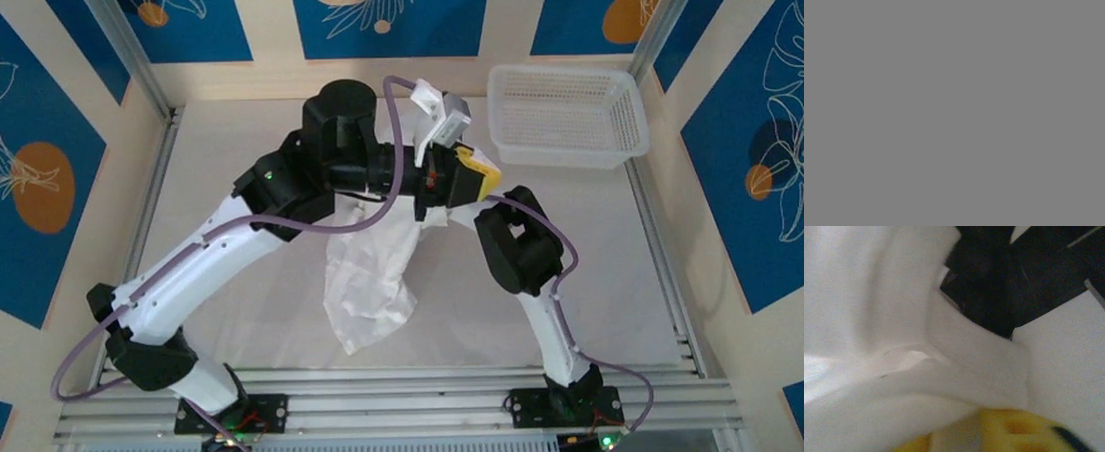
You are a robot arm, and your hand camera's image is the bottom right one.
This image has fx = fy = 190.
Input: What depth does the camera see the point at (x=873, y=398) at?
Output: approximately 3.2in
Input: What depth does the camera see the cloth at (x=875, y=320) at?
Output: approximately 3.9in
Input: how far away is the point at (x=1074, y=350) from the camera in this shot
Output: approximately 3.2in
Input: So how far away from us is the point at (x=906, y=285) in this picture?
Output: approximately 3.8in
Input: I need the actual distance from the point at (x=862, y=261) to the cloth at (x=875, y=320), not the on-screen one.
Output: approximately 1.2in
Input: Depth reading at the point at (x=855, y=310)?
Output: approximately 4.0in
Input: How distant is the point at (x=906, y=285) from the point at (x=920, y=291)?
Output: approximately 0.3in
